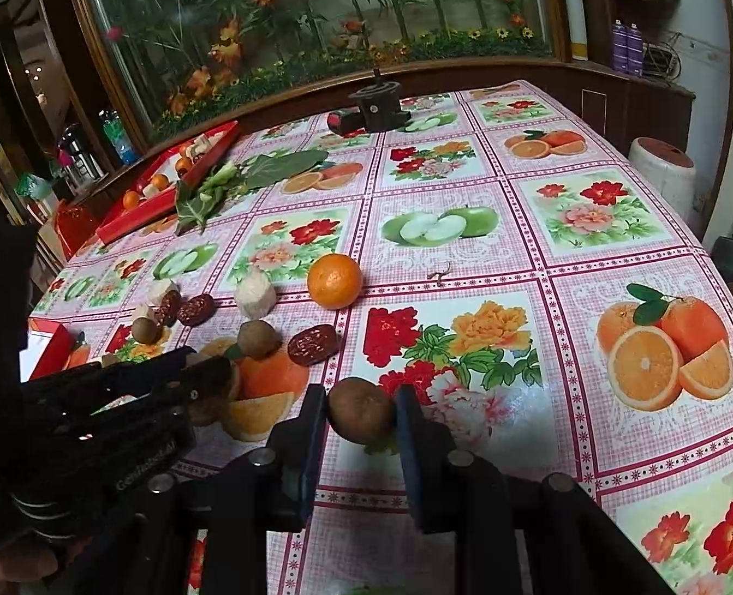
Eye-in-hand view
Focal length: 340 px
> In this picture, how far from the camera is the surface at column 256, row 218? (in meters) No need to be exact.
0.31 m.
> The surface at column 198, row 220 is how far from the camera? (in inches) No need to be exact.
13 in.
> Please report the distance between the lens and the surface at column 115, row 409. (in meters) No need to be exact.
0.10 m.
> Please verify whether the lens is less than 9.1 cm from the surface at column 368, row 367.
No.
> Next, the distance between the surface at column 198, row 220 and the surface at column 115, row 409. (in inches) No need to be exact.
11 in.
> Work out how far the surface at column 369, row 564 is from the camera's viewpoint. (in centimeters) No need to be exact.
10 cm.
